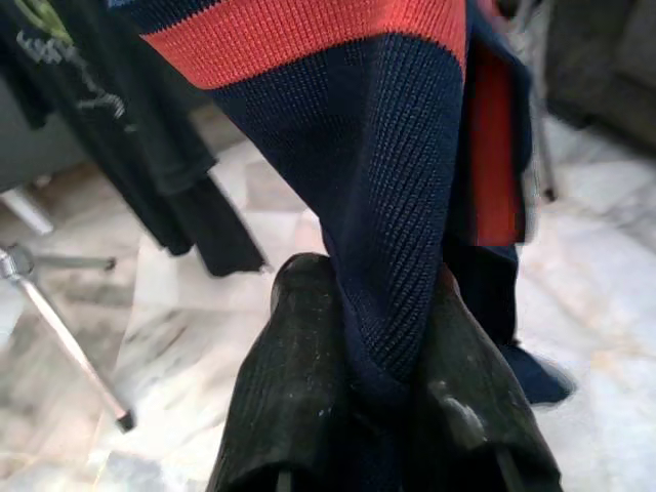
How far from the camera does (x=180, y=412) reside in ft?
2.565

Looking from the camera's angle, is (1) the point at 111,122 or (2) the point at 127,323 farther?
(2) the point at 127,323

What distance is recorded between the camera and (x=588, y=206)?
36.03 inches

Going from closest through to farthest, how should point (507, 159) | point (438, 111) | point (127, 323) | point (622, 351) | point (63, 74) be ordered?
point (438, 111) → point (507, 159) → point (63, 74) → point (622, 351) → point (127, 323)

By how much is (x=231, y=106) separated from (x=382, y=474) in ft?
0.217

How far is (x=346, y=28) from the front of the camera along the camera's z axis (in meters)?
0.065

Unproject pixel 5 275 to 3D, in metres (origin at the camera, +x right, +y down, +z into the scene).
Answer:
(-0.526, 0.044, 0.668)

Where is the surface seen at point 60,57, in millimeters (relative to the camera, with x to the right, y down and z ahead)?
(-339, -239, 518)

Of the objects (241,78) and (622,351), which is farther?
(622,351)

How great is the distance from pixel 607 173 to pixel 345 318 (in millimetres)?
1116

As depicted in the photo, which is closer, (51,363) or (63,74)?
(63,74)

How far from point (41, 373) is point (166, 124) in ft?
2.355

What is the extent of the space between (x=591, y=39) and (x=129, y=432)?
122.5cm

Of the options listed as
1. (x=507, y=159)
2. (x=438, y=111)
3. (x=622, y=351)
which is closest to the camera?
(x=438, y=111)

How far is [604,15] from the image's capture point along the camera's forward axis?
83.6 centimetres

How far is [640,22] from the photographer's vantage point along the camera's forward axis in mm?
777

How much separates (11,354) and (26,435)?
8.06 inches

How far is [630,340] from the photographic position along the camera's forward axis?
0.746 meters

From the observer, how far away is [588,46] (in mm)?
890

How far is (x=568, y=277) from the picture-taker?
0.829 meters

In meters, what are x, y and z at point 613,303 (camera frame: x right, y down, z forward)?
(0.539, 0.107, 0.788)

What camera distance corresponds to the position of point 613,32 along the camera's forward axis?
83.5 cm
